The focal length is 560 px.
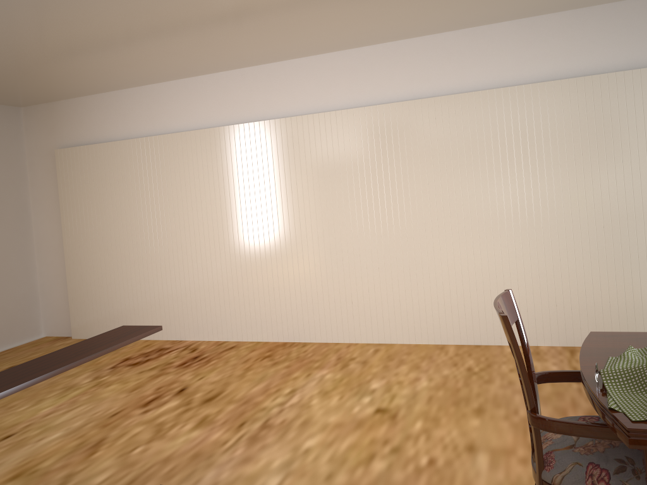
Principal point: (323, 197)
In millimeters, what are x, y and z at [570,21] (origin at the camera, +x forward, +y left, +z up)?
(4072, -1799, 1284)

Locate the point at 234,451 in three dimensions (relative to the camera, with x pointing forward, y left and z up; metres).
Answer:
(2.87, 0.46, -1.30)

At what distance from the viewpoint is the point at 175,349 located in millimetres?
4966

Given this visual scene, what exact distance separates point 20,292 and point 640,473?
5.89m

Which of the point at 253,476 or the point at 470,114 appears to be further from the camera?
the point at 470,114

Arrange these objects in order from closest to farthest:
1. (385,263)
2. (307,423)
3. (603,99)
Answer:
(307,423) < (603,99) < (385,263)

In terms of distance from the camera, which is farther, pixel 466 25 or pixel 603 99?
pixel 466 25

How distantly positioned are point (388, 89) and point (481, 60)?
0.75 m

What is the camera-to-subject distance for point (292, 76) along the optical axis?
4.84m

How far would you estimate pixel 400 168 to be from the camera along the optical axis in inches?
176

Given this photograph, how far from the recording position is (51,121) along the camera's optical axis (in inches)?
228

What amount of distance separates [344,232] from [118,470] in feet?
8.12

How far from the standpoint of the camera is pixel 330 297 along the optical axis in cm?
473

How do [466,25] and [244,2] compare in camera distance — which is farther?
[466,25]

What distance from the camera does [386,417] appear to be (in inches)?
123

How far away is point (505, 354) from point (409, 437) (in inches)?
58.3

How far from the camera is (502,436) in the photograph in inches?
110

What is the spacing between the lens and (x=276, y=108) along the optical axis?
491 centimetres

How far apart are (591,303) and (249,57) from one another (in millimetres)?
3260

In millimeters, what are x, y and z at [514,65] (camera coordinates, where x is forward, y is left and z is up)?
(4215, -1442, 1000)

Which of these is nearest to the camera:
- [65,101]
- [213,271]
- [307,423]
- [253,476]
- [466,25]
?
[253,476]

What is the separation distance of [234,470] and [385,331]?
2138mm

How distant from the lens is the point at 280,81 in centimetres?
489
